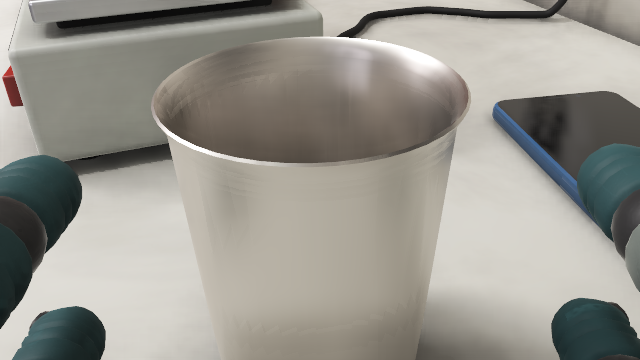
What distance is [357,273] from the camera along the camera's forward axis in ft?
0.372

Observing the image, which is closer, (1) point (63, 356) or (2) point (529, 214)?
(1) point (63, 356)

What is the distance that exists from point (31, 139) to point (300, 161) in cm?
20.3

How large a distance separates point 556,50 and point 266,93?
1.037 ft

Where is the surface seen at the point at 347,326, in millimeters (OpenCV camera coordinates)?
(6, 30, 121)

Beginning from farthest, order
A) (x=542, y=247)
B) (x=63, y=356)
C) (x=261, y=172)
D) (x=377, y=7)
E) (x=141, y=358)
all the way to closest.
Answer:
(x=377, y=7) > (x=542, y=247) > (x=141, y=358) > (x=63, y=356) > (x=261, y=172)

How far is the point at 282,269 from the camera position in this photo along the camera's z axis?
11.2 cm

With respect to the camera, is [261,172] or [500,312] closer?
[261,172]

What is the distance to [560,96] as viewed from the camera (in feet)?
1.045

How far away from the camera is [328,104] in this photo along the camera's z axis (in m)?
0.157

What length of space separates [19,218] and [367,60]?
0.088 m

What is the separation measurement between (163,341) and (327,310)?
3.49 inches

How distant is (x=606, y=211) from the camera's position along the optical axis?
4.09 inches

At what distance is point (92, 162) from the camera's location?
0.932 ft

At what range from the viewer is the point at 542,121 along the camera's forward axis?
0.293 m

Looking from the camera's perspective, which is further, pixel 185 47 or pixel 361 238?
pixel 185 47

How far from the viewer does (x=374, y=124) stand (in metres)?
0.155

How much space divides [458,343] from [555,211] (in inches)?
3.50

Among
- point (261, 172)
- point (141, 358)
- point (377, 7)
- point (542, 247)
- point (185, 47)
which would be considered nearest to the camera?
point (261, 172)

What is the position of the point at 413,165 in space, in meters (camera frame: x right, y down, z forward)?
(0.017, -0.003, 0.105)

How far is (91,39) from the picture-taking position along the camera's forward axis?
0.250 m

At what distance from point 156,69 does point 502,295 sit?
0.575ft

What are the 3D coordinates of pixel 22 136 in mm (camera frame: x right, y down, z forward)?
(-158, -23, 309)
